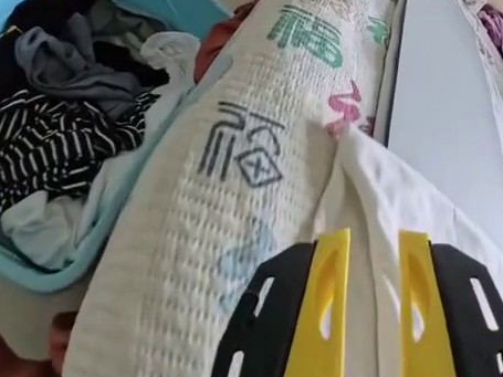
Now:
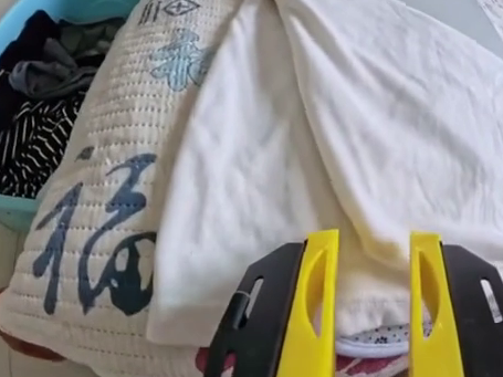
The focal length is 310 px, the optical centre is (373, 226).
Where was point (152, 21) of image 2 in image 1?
[220, 175]
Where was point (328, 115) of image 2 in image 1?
out of view
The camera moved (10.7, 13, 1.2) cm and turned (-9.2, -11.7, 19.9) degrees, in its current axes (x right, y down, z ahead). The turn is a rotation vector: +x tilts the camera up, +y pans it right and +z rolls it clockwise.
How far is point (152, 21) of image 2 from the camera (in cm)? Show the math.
In image 1: (220, 175)
Lens distortion: too large to triangulate
Estimated depth ≈ 17.3 cm
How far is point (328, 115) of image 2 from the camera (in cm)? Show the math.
In image 1: out of view, so can't triangulate
Estimated depth ≈ 19.0 cm
